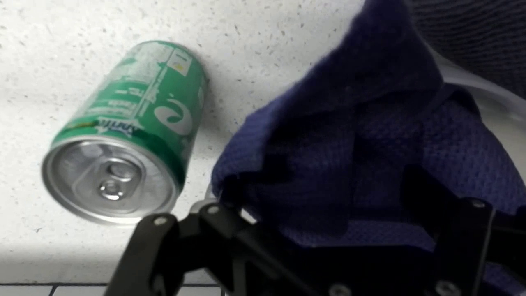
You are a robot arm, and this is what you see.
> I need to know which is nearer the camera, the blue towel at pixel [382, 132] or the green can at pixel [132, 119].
the green can
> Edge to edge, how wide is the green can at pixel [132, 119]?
about 5.5 cm
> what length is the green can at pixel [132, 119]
about 10.8 cm
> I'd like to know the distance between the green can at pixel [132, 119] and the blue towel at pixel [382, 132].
about 11.8 cm
